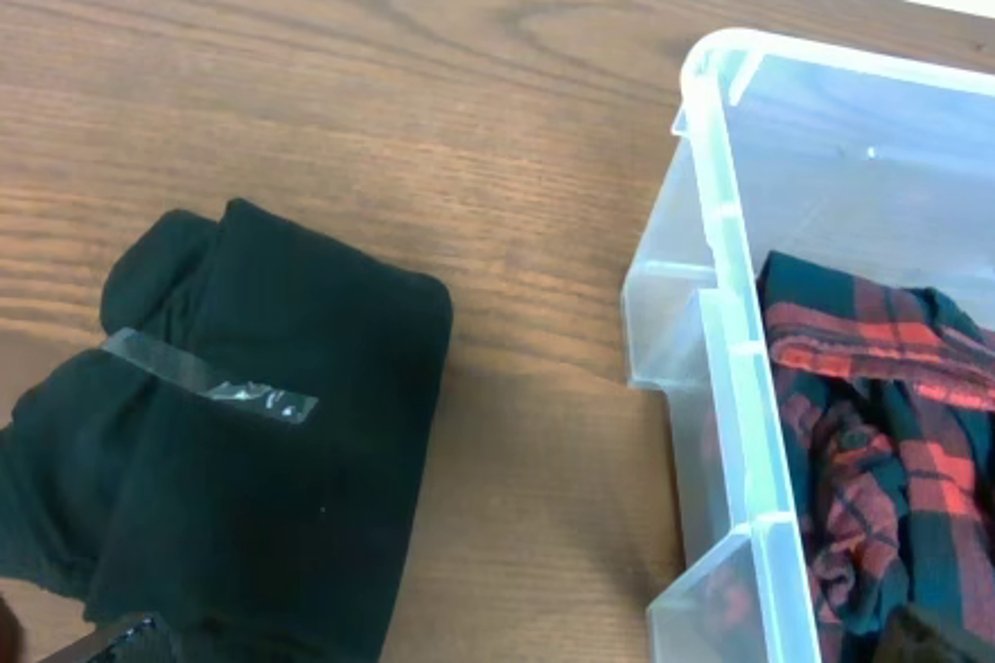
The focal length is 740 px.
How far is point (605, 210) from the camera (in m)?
0.402
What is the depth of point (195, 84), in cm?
38.6
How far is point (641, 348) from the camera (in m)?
0.354
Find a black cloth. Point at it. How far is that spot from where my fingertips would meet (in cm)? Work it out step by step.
Where the fingertips would meet: pixel (504, 646), depth ≈ 9.5 cm
Black cloth: pixel (206, 513), depth ≈ 24.4 cm
Forward = object depth - fingertip depth = 24.4 - 9.5 = 14.9 cm
Right of the fingertips ≈ -10.1 cm
Down from the fingertips ≈ 0.8 cm
Total distance = sqrt(forward^2 + right^2 + down^2) = sqrt(14.9^2 + (-10.1)^2 + 0.8^2) = 18.0 cm
